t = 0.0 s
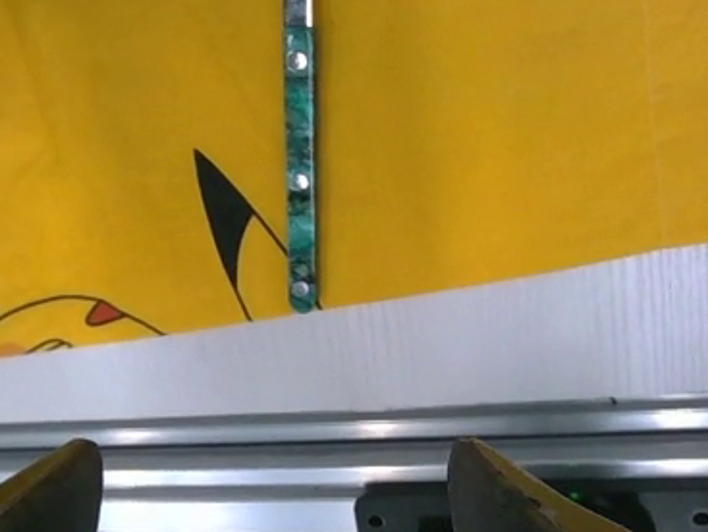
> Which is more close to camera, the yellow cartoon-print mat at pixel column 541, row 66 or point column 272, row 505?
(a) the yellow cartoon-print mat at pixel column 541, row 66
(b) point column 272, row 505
(a) the yellow cartoon-print mat at pixel column 541, row 66
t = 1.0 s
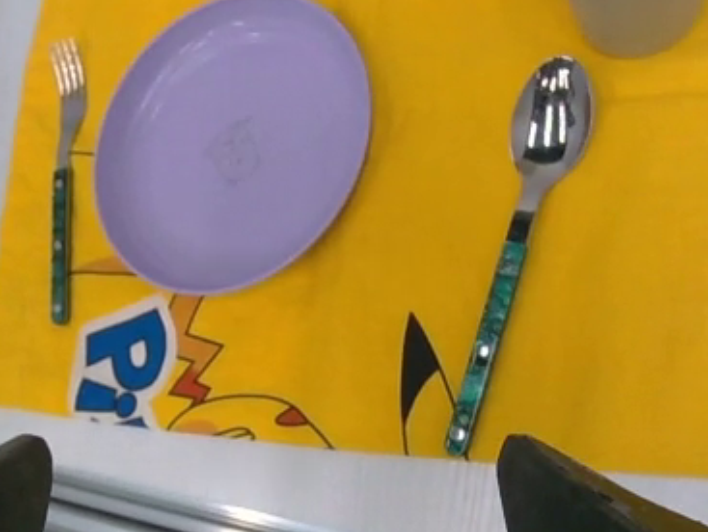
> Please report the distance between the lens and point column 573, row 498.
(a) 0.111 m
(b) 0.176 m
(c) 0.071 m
(a) 0.111 m
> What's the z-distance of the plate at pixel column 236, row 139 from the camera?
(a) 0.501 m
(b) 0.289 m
(a) 0.501 m
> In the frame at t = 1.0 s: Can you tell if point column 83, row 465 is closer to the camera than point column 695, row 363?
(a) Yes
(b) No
(b) No
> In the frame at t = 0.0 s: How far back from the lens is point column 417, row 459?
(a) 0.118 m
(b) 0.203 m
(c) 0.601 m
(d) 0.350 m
(d) 0.350 m
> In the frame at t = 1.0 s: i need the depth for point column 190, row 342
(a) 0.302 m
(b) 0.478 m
(b) 0.478 m
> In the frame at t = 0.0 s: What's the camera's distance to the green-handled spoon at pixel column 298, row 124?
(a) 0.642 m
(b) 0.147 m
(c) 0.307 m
(c) 0.307 m
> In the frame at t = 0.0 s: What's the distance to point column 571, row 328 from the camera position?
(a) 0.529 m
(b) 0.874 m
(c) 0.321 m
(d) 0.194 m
(c) 0.321 m
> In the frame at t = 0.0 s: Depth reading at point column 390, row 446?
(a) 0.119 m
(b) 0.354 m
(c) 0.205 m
(b) 0.354 m
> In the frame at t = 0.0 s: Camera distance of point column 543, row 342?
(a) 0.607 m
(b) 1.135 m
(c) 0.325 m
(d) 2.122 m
(c) 0.325 m
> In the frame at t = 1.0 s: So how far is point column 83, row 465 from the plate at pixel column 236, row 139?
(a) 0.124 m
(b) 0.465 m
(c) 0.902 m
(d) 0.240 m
(d) 0.240 m
